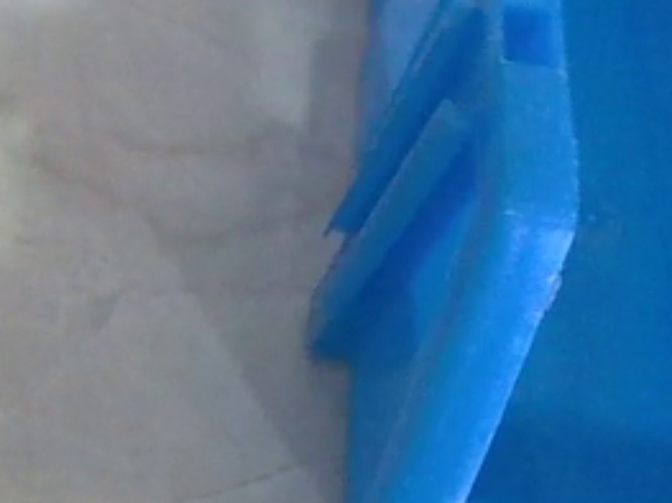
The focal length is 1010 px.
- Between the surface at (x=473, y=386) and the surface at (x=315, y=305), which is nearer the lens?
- The surface at (x=473, y=386).
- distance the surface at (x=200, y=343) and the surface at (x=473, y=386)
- 10.1 cm.
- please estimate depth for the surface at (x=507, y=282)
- 13.7 cm.
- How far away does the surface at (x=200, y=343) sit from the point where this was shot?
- 23.2 cm.
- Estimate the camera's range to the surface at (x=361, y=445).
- 22.2 cm.
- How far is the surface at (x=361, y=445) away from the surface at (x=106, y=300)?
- 6.7 cm.
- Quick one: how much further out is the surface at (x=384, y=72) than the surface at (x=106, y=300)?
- 3.6 cm.
